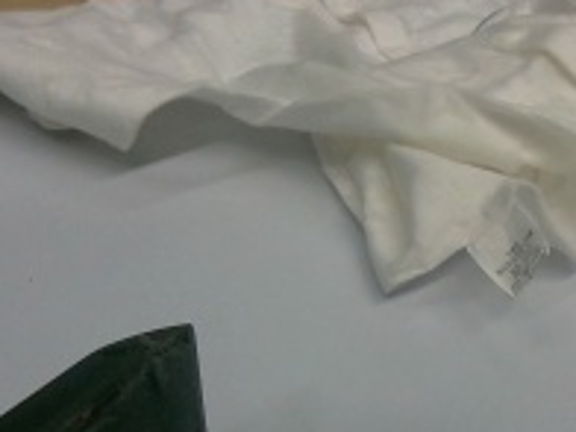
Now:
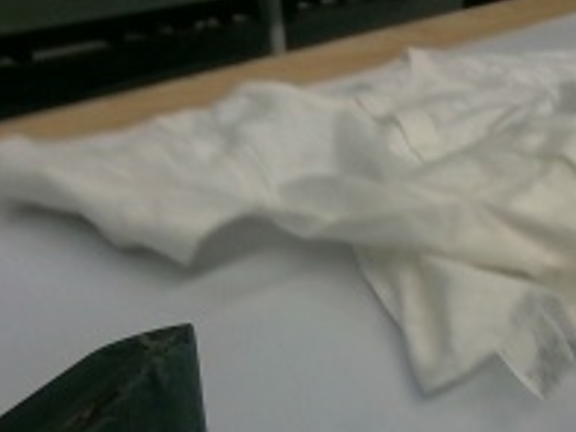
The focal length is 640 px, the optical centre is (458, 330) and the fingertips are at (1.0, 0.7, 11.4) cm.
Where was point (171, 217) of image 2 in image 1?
[105, 95]
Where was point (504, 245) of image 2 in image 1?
[478, 136]
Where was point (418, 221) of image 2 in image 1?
[384, 104]
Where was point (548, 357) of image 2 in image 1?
[521, 251]
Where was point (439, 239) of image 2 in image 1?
[407, 125]
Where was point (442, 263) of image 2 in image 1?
[409, 152]
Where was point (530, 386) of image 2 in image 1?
[500, 283]
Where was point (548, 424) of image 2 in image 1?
[522, 331]
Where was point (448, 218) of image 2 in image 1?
[417, 102]
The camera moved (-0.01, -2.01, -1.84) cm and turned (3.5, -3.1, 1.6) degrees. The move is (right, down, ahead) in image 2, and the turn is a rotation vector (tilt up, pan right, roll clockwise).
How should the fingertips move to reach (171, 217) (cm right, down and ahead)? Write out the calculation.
In image 1: (105, 95)
Lens distortion: small
With the camera's turn undone = (105, 95) rotated by (-3.5, 3.1, -1.6) degrees = (150, 153)
Shift in y = 153 - 217 = -64 px
Pixels from centre = 153 - 330 = -177 px
Depth = (focal length * move down - pixels from centre * move ahead) / shift = (640 * (-2.01) - (-177) * (-1.84)) / (-64) = (-1286.4 - 325.68) / (-64) = -1612.08 / (-64) = 25.2 cm
Right of the camera = (x - centre x) * depth / focal length = (171 - 458) * 25.2 / 640 = -11.3 cm
Down from the camera = (y - centre y) * depth / focal length = (217 - 330) * 25.2 / 640 = -4.4 cm
From the fingertips = (right, down, depth) - fingertips = (-11.3, -4.4, 25.2) - (1.0, 0.7, 11.4) = (-12.3, -5.1, 13.8) cm
Is that point where the fingertips would close? no
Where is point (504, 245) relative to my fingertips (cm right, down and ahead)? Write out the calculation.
In image 1: (478, 136)
Lens distortion: small
With the camera's turn undone = (478, 136) rotated by (-3.5, 3.1, -1.6) degrees = (507, 177)
Shift in y = 177 - 245 = -68 px
Pixels from centre = 177 - 330 = -153 px
Depth = (focal length * move down - pixels from centre * move ahead) / shift = (640 * (-2.01) - (-153) * (-1.84)) / (-68) = (-1286.4 - 281.52) / (-68) = -1567.92 / (-68) = 23.1 cm
Right of the camera = (x - centre x) * depth / focal length = (504 - 458) * 23.1 / 640 = 1.7 cm
Down from the camera = (y - centre y) * depth / focal length = (245 - 330) * 23.1 / 640 = -3.1 cm
From the fingertips = (right, down, depth) - fingertips = (1.7, -3.1, 23.1) - (1.0, 0.7, 11.4) = (0.7, -3.8, 11.7) cm
Is that point where the fingertips would close? no
